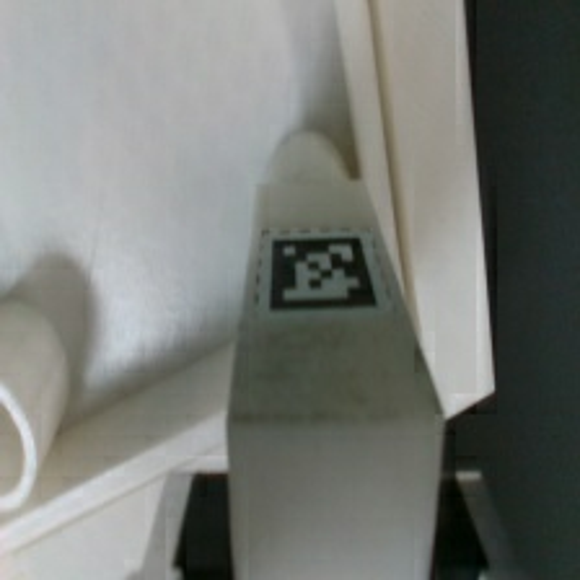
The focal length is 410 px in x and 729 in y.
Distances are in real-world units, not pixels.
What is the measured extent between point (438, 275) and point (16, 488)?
0.144 metres

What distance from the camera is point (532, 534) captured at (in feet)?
0.603

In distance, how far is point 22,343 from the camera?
141mm

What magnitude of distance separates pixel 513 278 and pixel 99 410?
161 mm

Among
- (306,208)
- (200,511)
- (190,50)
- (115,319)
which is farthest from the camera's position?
(115,319)

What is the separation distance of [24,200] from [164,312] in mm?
51

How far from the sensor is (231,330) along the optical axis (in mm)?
153

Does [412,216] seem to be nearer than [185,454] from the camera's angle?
Yes

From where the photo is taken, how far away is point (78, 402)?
0.160 metres

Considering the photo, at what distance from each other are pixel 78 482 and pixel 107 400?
0.074 feet

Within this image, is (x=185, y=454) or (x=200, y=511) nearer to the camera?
(x=200, y=511)

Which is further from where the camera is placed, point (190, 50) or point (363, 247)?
point (190, 50)

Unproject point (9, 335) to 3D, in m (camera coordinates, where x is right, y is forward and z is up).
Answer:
(-0.098, 0.141, -0.010)

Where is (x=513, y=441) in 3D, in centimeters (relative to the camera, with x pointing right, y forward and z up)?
(9.1, 17.0, -3.6)

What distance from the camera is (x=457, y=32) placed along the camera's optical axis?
102mm

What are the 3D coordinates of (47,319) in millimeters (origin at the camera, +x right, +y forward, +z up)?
(-91, 151, -7)

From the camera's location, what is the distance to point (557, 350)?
0.160 meters

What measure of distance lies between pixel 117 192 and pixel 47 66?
0.097 ft

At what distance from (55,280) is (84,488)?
0.043 m

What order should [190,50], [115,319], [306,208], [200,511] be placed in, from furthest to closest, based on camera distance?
[115,319] → [190,50] → [306,208] → [200,511]

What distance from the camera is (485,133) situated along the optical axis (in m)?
0.139

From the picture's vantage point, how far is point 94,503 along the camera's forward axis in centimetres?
14.1

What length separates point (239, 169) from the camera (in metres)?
0.138
